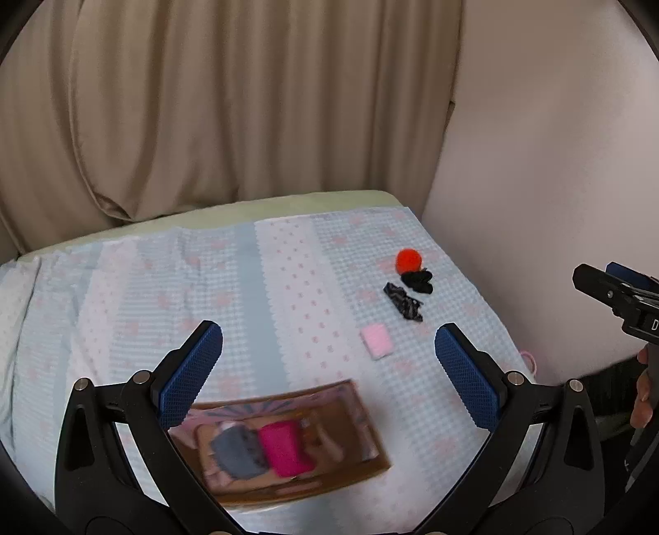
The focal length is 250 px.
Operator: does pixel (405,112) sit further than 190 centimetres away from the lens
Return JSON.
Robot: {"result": false}
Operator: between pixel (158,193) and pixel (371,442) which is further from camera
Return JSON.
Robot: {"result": "pixel (158,193)"}
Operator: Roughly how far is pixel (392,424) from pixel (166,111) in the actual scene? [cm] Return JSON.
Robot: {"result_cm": 98.0}
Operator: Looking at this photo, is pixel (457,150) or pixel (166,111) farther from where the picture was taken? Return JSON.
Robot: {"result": "pixel (457,150)"}
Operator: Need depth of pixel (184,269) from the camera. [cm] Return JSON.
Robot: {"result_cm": 66.1}
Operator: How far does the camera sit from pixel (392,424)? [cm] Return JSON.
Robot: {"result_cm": 43.8}
